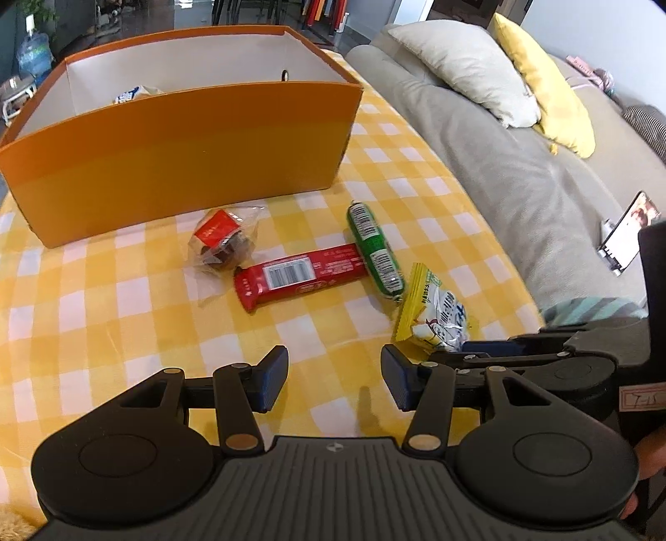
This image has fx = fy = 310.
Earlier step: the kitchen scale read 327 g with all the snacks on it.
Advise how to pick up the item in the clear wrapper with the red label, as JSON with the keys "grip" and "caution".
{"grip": "close the jaws gently around its sides", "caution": "avoid squeezing hard, as the contents could be crushed"}
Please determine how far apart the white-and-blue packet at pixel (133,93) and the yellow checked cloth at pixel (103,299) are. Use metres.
0.217
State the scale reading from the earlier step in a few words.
It read 327 g.
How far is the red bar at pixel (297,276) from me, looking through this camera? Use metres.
0.221
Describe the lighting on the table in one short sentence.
The table is evenly and brightly lit, with only soft shadows.
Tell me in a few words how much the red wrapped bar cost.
Can't tell from the photo.
